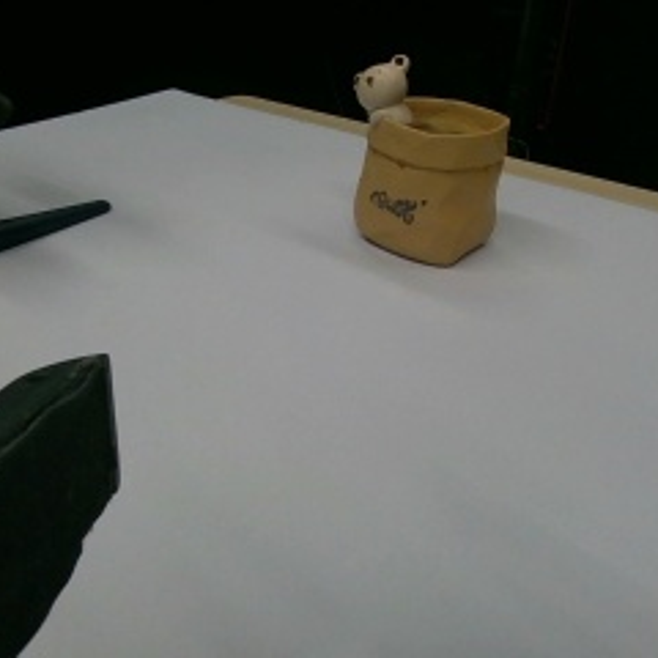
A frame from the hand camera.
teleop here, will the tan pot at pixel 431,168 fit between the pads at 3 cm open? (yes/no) No.
